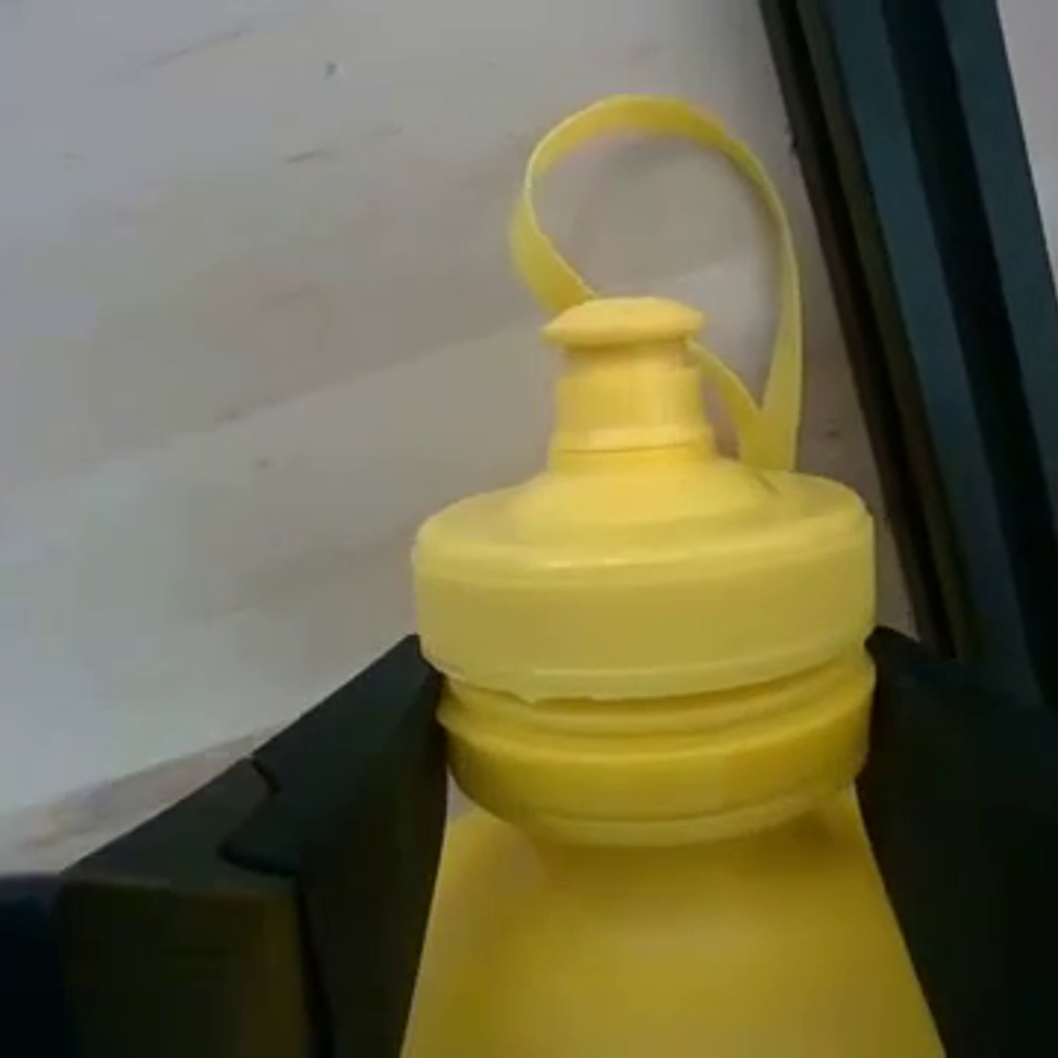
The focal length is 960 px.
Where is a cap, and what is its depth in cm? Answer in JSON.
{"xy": [642, 603], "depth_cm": 7.8}
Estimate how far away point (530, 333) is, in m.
0.131
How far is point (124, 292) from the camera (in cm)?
12.6
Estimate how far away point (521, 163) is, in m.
0.126
